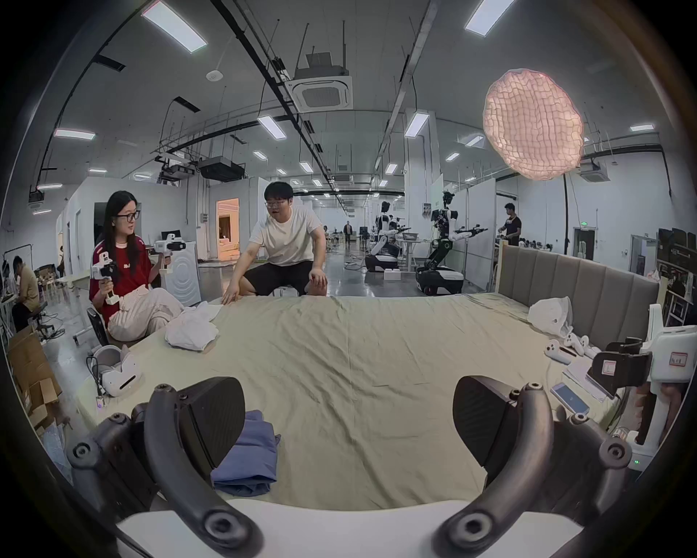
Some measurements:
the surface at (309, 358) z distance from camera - 0.61 m
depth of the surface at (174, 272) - 1.86 m
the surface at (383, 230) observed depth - 4.24 m
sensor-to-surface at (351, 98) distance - 2.62 m
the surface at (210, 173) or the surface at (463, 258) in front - the surface at (463, 258)
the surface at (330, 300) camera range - 1.18 m
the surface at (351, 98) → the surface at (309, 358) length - 3.90 m
